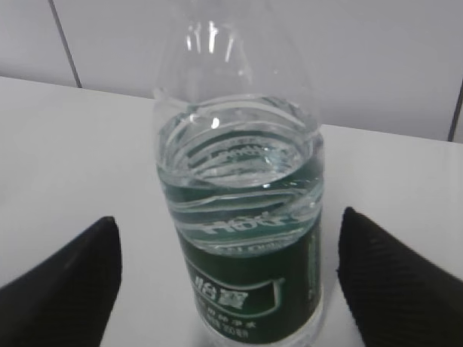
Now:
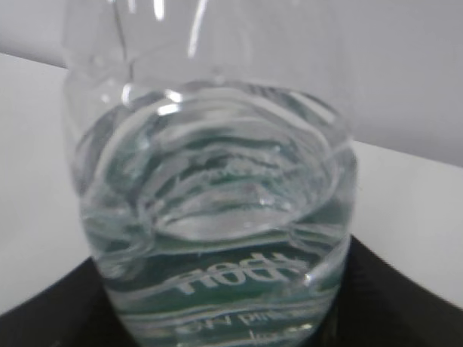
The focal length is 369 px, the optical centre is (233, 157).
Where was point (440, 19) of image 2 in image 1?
[343, 13]
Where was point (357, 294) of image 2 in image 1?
on the gripper
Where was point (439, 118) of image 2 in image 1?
[351, 93]
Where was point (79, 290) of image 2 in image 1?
on the gripper
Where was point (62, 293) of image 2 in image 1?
on the gripper
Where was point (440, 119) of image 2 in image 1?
[352, 93]
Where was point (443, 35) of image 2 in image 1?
[346, 25]
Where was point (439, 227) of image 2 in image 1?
[352, 177]
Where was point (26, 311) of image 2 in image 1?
on the gripper
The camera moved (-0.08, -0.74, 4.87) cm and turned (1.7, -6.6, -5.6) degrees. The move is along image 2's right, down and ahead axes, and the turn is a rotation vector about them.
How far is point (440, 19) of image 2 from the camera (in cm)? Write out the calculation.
Same point in image 1: (343, 13)
Lens distortion: small
Corrected for the turn = (343, 13) rotated by (-1.7, 6.6, 5.6) degrees = (403, 33)
Shift in x = 403 - 440 = -37 px
Pixels from centre = 403 - 233 = 170 px
Depth = (focal length * move right - pixels from centre * move ahead) / shift = (369 * (-0.08) - 170 * 4.87) / (-37) = (-29.52 - 827.9) / (-37) = -857.42 / (-37) = 23.2 cm
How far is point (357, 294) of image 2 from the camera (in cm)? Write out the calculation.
Same point in image 1: it moves with the camera, so can't triangulate
Depth ≈ 7.8 cm
